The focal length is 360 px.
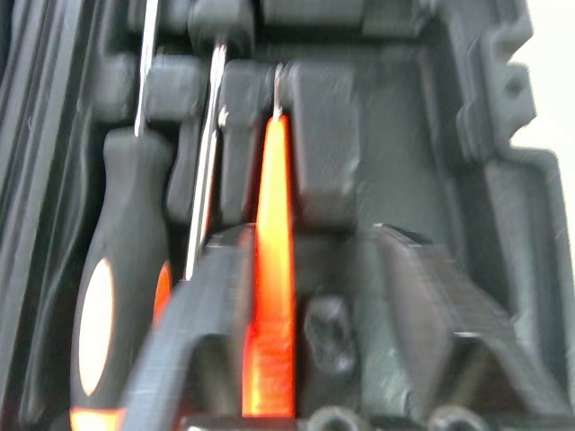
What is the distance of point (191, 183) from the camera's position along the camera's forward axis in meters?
0.103

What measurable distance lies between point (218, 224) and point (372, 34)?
0.086 m

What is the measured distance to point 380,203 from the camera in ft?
0.380

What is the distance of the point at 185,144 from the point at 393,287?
0.072 meters

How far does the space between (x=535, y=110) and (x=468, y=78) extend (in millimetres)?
21

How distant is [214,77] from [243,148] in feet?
0.084

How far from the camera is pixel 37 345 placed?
8.8 cm

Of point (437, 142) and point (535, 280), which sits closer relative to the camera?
point (535, 280)

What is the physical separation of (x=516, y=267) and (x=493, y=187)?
2.3 cm

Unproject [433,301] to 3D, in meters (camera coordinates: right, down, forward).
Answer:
(0.028, 0.016, 0.067)

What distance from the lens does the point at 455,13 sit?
0.114 meters

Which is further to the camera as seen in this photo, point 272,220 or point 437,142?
point 437,142

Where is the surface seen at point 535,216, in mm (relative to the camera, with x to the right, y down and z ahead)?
(69, 0, 97)

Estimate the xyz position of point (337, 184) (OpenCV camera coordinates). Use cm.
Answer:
(1.4, -0.9, 10.0)

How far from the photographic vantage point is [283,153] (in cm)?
10.3

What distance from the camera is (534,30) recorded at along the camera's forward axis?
10.8 cm

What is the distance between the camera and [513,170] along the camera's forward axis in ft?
0.329

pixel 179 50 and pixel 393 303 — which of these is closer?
pixel 393 303

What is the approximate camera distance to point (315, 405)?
8.7 cm

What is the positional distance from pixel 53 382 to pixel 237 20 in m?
0.116

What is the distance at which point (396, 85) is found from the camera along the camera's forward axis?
125 mm
